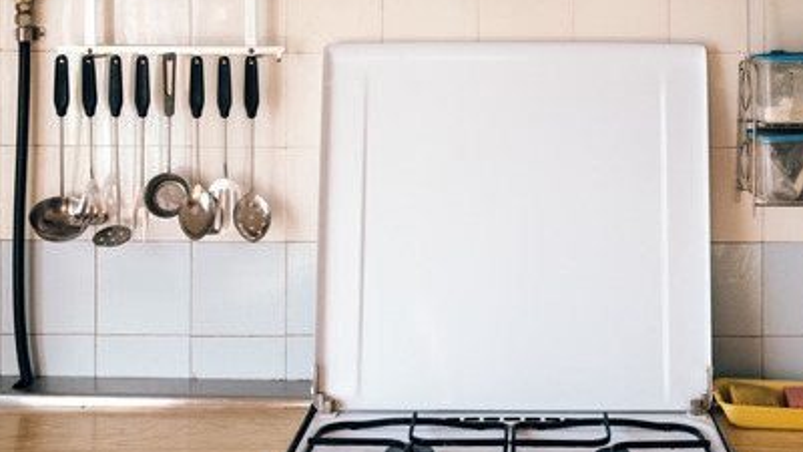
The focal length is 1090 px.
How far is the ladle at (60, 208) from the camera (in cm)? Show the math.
Opposite edges: (56, 56), (76, 238)
Real size ≈ 33.3 cm
Size in the image = √((76 - 56)² + (238 - 56)²) = 183 px
Distance = focal length · real size / size in the image = 1090 · 33.3 / 183 = 198.3 cm
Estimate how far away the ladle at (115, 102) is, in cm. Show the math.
Opposite edges: (121, 58), (105, 248)
Real size ≈ 34.4 cm
Size in the image = √((121 - 105)² + (248 - 58)²) = 191 px
Distance = focal length · real size / size in the image = 1090 · 34.4 / 191 = 196.3 cm
